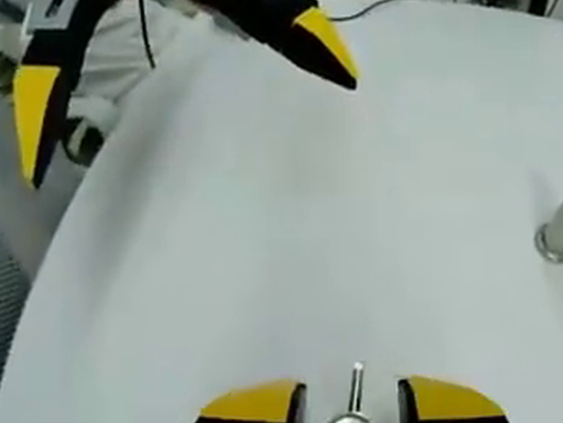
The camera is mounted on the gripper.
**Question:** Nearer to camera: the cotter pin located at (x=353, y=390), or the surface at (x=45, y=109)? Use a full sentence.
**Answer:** Of the cotter pin located at (x=353, y=390) and the surface at (x=45, y=109), the camera is closer to the surface at (x=45, y=109).

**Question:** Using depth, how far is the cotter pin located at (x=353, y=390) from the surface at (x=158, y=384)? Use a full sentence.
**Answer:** The distance from the cotter pin located at (x=353, y=390) to the surface at (x=158, y=384) is 8.7 centimetres.

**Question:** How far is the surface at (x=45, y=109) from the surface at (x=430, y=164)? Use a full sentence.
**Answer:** Going straight from the surface at (x=45, y=109) to the surface at (x=430, y=164) covers 20.2 centimetres.

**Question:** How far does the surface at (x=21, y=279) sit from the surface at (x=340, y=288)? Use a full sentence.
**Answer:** The segment joining the surface at (x=340, y=288) and the surface at (x=21, y=279) has a length of 20.4 centimetres.

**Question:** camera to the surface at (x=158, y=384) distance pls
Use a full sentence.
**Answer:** From where the picture was taken, the surface at (x=158, y=384) is about 16.4 centimetres away.

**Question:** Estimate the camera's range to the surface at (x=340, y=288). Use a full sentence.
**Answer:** The depth at the surface at (x=340, y=288) is 18.3 centimetres.

